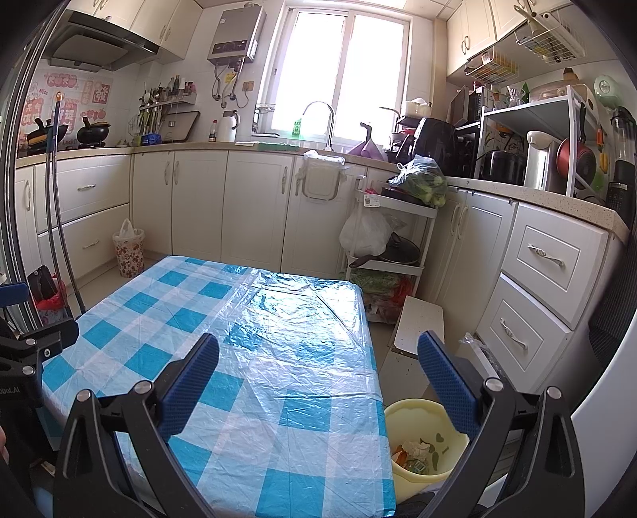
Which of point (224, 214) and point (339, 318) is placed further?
point (224, 214)

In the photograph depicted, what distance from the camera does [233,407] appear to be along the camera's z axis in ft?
0.766

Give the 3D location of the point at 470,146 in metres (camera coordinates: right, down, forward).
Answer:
(0.807, -0.640, 1.005)

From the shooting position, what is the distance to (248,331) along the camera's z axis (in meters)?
0.371

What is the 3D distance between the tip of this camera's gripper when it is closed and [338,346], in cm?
25.6

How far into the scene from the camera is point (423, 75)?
1.316 meters

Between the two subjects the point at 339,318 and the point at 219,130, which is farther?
the point at 219,130

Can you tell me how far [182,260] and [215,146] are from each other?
0.891 meters

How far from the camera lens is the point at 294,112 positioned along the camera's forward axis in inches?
62.34

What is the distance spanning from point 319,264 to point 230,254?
52.1 centimetres

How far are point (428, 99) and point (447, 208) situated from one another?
108.5 centimetres

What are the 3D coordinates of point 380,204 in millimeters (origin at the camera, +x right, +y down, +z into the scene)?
(242, -248, 924)

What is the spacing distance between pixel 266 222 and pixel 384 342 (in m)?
0.853

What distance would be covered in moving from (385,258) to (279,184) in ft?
2.118

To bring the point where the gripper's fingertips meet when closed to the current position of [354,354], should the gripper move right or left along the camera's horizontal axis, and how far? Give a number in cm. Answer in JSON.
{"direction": "right", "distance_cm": 5.3}

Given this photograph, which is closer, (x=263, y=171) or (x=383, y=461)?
(x=383, y=461)

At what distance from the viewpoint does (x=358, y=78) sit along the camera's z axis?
145.0cm

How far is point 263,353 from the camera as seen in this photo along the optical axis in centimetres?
33.1

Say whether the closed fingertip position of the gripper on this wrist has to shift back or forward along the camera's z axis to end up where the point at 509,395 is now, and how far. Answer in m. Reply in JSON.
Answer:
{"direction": "back", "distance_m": 0.075}

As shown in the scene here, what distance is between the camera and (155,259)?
4.603 ft

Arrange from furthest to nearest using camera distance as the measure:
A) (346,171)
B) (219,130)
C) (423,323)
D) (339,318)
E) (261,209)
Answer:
1. (219,130)
2. (261,209)
3. (346,171)
4. (423,323)
5. (339,318)

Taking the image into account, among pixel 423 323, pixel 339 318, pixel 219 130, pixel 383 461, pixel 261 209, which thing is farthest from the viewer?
pixel 219 130

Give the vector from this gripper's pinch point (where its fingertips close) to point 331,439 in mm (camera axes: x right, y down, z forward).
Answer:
(13, 145, 83)

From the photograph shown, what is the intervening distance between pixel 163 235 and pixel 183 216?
0.220 meters

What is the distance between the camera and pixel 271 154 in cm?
114.7

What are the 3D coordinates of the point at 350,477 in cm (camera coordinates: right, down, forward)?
(3.1, 20.1, 16.9)

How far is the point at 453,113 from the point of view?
1.275 m
